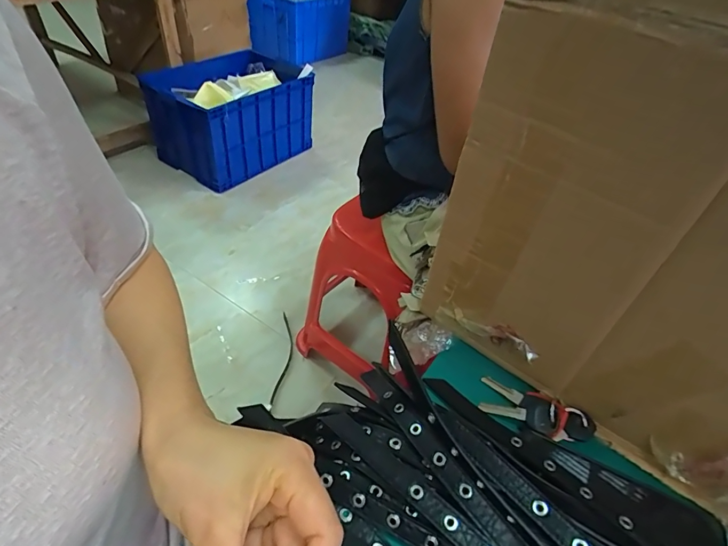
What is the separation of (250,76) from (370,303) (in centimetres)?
112.3

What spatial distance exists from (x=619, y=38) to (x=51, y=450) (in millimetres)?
369

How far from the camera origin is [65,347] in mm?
205

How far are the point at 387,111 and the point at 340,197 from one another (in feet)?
3.509

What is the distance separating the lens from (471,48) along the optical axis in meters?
0.640

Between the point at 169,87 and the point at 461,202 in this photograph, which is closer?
the point at 461,202

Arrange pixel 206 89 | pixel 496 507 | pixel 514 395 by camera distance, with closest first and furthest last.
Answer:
1. pixel 496 507
2. pixel 514 395
3. pixel 206 89

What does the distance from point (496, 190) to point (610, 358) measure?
0.559ft

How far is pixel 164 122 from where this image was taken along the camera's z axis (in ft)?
5.300

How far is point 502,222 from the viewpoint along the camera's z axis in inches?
14.16

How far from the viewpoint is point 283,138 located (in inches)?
69.77

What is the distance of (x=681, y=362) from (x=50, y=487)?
1.309 feet

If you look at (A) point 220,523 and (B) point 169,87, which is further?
(B) point 169,87

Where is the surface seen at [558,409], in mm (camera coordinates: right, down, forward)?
(176, 124, 386)

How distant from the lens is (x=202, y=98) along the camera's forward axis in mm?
1594

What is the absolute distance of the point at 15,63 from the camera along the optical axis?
0.193 m

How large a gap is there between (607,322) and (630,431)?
0.113 metres

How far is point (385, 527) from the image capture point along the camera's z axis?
0.321 metres

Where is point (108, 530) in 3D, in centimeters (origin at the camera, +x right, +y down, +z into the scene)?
(-14.1, 14.2, 23.5)

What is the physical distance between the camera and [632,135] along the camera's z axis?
249 mm

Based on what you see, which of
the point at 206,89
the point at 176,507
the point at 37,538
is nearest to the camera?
the point at 37,538

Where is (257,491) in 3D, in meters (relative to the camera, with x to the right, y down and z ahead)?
(-0.054, 0.112, 0.218)
